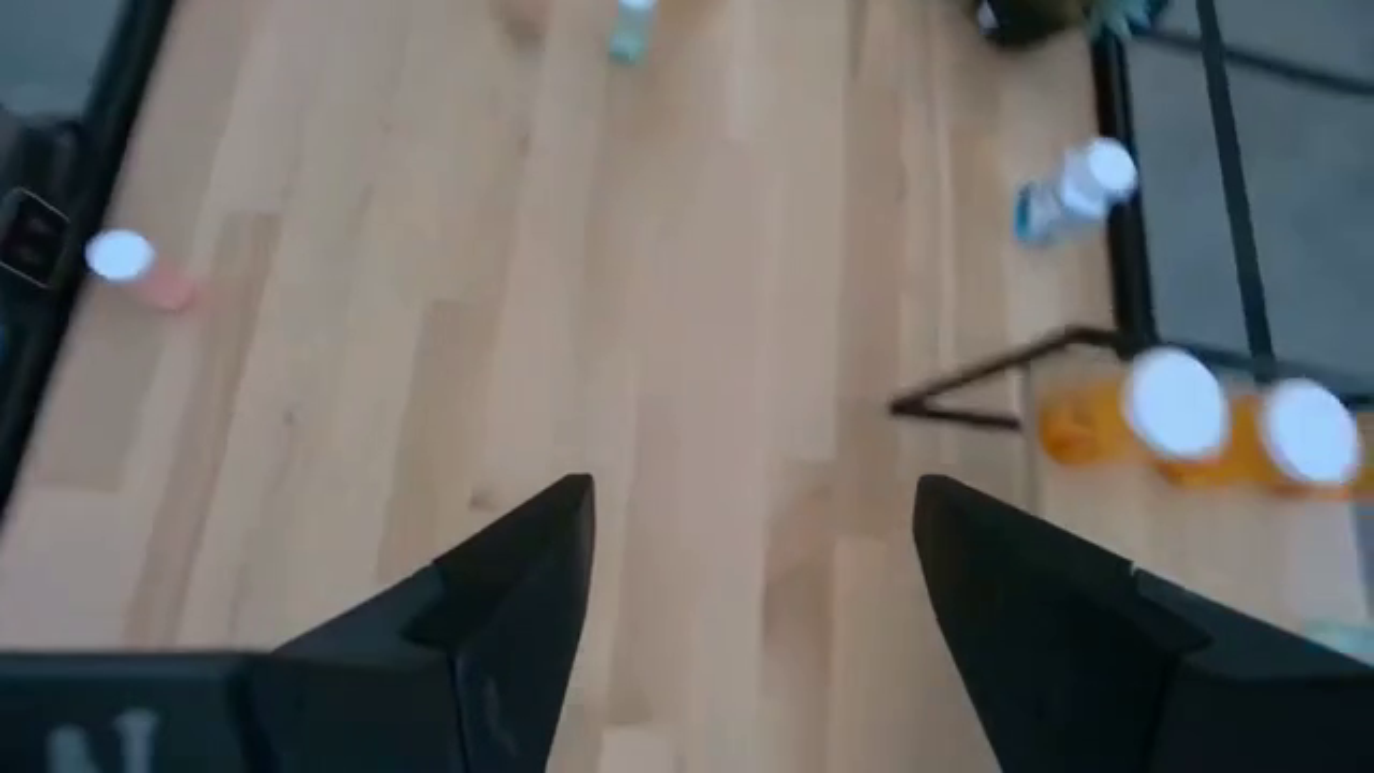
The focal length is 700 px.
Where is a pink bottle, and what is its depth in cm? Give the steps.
Location: (121, 256)
Opposite edges: (92, 238), (190, 299)
Apparent span = sqrt((190 - 92)^2 + (299 - 238)^2) = 115 px
Actual span: about 5.9 cm
Depth = focal length * actual span / apparent span = 700 * 5.9 / 115 = 35.9 cm
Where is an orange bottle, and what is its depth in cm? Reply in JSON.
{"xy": [1143, 415], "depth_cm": 28.6}
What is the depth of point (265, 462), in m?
0.399
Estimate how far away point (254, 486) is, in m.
0.395
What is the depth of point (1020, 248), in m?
0.558
